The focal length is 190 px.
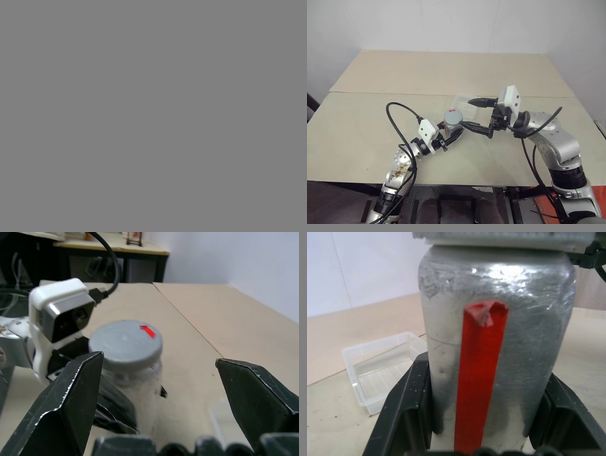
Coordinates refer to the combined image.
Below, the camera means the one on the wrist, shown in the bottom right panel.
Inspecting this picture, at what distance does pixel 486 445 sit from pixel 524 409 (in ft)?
0.067

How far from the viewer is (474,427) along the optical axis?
64mm

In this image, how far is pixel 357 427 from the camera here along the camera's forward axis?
0.617 feet

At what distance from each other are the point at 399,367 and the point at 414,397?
9.53 inches

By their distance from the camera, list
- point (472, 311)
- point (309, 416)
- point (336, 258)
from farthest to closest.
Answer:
1. point (336, 258)
2. point (309, 416)
3. point (472, 311)

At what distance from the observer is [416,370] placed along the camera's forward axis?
0.070 meters

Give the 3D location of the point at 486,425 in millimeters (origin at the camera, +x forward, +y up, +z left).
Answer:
(63, -29, -10)

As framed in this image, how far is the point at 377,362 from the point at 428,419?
0.253 m

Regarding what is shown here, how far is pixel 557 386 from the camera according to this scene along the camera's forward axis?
6.7cm

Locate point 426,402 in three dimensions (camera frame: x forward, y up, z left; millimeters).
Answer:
(63, -20, 10)

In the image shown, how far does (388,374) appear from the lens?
0.273 meters

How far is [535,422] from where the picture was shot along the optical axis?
0.226ft

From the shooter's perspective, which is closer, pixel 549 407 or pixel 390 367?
pixel 549 407

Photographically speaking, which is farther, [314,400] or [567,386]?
[314,400]

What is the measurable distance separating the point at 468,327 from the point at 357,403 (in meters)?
0.217

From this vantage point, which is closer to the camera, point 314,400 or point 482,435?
point 482,435

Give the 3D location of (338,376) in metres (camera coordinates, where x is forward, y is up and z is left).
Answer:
(0.270, -0.050, 0.176)

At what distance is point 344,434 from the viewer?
0.181 meters

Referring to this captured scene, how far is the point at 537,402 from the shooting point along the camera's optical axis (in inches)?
2.50

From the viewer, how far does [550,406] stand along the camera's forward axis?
0.061 metres

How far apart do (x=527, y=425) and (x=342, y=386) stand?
25.9cm

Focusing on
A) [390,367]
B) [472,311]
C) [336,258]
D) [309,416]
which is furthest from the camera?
[336,258]

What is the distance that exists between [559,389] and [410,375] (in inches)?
2.15
